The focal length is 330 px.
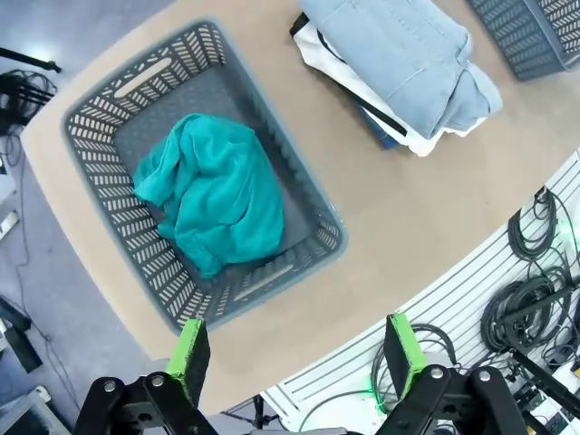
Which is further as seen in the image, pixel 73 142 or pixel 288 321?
pixel 288 321

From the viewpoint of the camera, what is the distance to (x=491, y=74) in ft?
1.475

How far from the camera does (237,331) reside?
47.3cm

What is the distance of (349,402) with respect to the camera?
0.632 m

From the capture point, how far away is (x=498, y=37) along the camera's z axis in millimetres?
427

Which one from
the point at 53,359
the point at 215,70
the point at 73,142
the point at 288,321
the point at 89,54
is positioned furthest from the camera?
the point at 53,359

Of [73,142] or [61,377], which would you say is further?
[61,377]

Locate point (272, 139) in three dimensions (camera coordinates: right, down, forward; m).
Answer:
(-0.023, -0.108, 0.436)

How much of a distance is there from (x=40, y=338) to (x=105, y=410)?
6.258 ft

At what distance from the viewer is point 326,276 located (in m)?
0.471

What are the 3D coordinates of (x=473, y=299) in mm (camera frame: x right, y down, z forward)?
(415, 182, 643)

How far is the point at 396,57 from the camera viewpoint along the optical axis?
35.0 centimetres

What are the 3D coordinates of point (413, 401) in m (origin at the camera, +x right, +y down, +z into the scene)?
(0.036, 0.054, 0.081)

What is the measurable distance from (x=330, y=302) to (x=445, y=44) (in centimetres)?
40.3

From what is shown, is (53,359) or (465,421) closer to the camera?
(465,421)

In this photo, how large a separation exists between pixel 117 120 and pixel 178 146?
0.139m

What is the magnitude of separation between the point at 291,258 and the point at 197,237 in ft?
0.403

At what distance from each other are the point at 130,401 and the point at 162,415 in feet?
0.055

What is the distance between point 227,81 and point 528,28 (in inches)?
18.85

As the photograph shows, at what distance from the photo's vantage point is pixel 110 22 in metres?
1.195

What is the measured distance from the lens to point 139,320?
18.19 inches

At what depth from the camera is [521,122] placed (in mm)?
461

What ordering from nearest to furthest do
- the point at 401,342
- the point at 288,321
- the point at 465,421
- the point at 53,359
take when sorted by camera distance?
the point at 465,421, the point at 401,342, the point at 288,321, the point at 53,359
